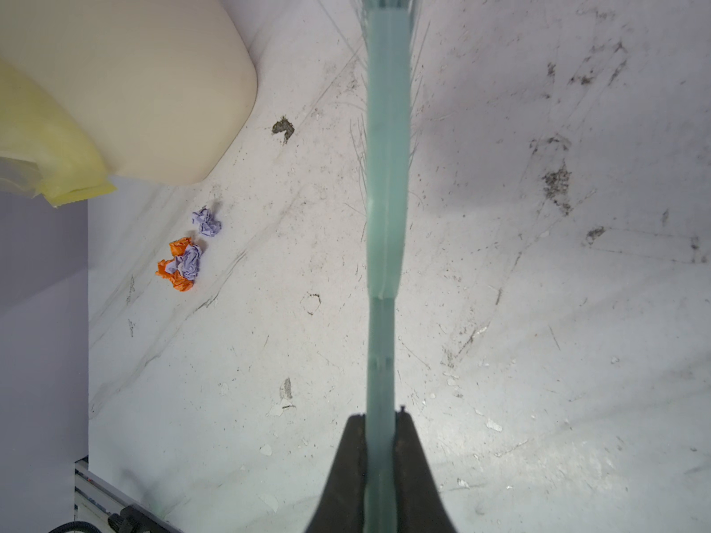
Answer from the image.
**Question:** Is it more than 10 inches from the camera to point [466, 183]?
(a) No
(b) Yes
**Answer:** (a) No

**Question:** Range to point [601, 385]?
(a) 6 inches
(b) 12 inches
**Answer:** (a) 6 inches

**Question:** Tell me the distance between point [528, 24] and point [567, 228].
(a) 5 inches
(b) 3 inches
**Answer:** (a) 5 inches

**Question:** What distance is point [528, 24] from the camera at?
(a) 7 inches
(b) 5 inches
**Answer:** (a) 7 inches

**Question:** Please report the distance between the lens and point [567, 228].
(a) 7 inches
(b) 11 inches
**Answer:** (a) 7 inches

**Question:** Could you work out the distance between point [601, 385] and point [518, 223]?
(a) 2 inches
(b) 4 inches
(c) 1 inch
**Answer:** (b) 4 inches

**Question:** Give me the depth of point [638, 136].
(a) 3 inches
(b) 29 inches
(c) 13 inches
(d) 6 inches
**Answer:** (d) 6 inches

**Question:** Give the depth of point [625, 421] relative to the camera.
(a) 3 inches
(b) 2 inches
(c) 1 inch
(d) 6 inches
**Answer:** (d) 6 inches

